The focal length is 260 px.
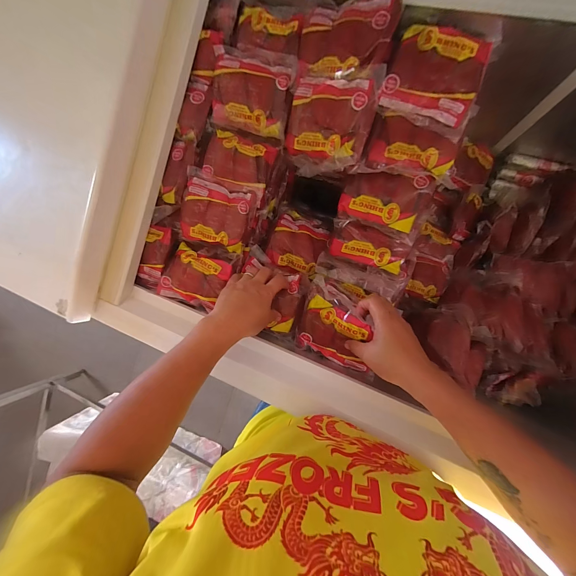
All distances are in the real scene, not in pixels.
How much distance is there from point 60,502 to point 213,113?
0.510m

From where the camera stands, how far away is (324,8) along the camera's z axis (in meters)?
0.383

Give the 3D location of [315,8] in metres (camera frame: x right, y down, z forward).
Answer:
(0.041, -0.411, 0.389)

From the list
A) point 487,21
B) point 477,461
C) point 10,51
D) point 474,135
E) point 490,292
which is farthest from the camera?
point 10,51

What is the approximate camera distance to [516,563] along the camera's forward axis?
15.5cm

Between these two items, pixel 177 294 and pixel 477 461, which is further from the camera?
pixel 177 294

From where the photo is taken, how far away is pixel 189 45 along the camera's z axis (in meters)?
0.401

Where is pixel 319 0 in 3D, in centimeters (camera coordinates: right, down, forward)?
(4.5, -41.8, 38.5)

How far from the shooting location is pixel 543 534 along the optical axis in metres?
0.239

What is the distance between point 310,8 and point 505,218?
52.3 cm

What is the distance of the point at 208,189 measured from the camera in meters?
0.437

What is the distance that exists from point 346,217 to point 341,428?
1.038ft

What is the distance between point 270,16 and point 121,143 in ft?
0.998

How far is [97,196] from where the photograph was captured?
392mm

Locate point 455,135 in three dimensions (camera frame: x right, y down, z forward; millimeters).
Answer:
(237, -216, 375)

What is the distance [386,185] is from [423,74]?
0.488ft

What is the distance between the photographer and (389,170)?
40.2cm

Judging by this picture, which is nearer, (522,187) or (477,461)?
(477,461)

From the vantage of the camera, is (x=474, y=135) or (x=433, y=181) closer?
(x=433, y=181)

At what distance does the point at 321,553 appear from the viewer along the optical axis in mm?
150

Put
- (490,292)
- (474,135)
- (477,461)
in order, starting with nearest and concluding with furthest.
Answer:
(477,461) < (490,292) < (474,135)

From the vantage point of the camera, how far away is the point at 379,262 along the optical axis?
1.398 ft

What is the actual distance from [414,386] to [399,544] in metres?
0.188
